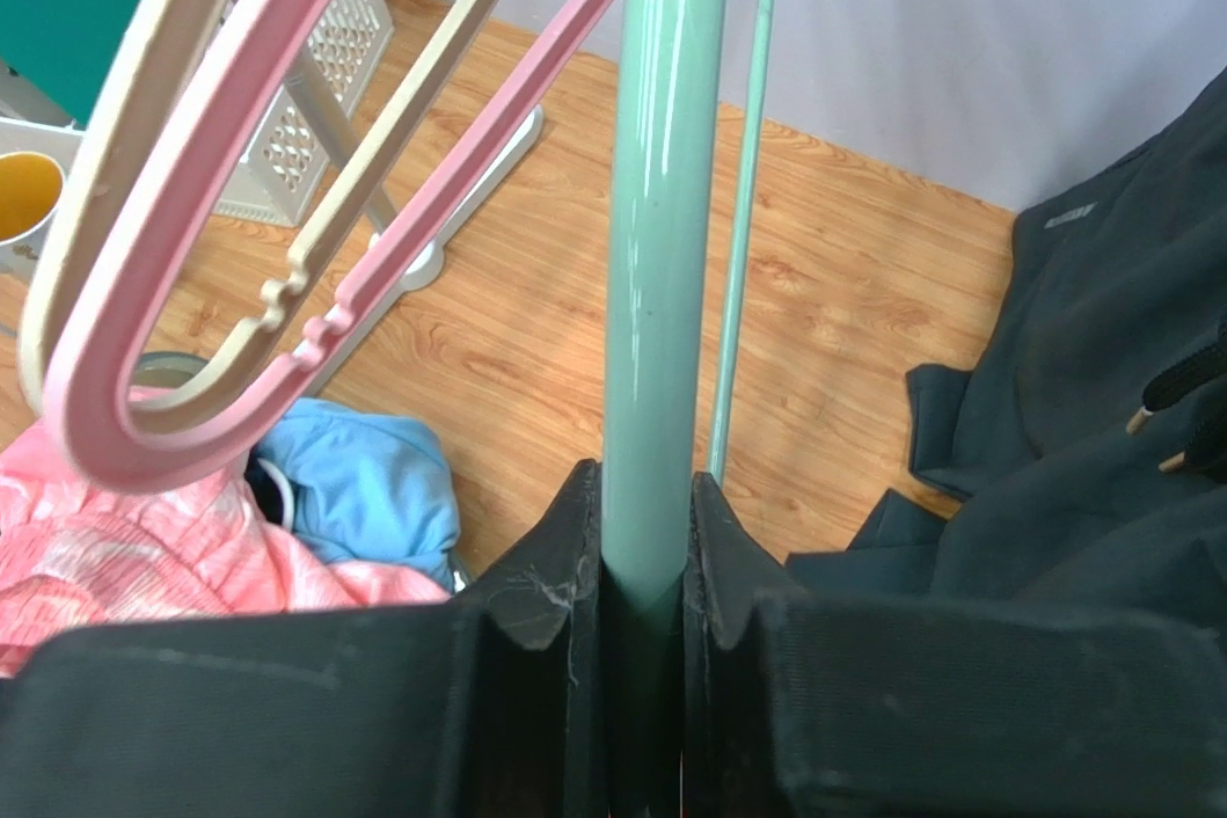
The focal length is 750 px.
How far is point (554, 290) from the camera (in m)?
0.645
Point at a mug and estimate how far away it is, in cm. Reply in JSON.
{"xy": [1, 199], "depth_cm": 58.2}
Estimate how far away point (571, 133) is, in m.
0.715
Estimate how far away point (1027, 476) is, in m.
0.392
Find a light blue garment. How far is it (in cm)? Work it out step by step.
Pixel: (363, 462)
Endpoints: (281, 471), (456, 510)
Size in pixels = sqrt((456 - 281)^2 + (510 - 471)^2) = 179 px
True size ≈ 11.3 cm
Depth = focal length * true size / size in pixels = 750 * 11.3 / 179 = 47.3 cm
